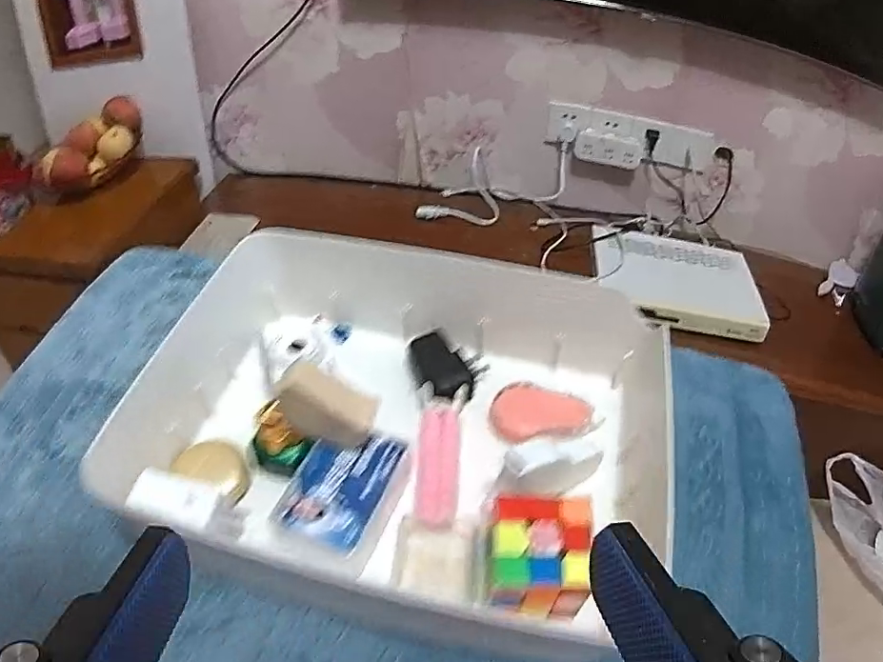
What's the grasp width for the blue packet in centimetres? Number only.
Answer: 6.1
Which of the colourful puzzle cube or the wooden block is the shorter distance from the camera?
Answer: colourful puzzle cube
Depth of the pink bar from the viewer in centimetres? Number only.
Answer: 36.7
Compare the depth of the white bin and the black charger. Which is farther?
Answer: black charger
